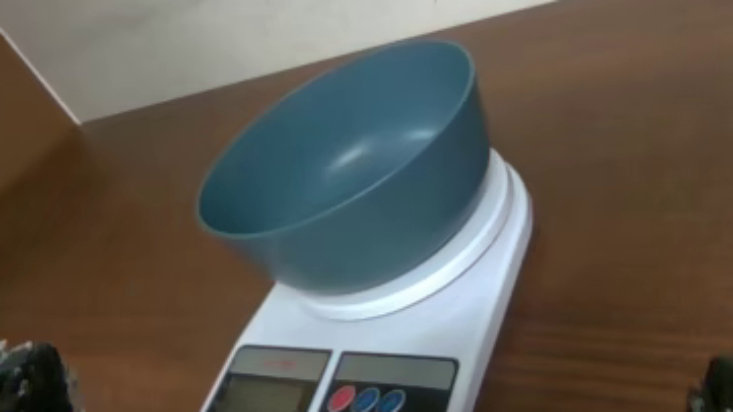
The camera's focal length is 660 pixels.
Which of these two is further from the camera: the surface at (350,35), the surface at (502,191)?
My answer is the surface at (350,35).
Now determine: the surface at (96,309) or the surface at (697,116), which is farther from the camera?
the surface at (96,309)
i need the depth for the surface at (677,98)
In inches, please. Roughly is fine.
Its depth is about 16in.
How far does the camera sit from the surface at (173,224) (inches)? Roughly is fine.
About 24in.
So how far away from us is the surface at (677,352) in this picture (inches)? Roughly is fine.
It's about 11in away.
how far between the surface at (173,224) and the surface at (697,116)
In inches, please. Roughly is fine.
17in or so.
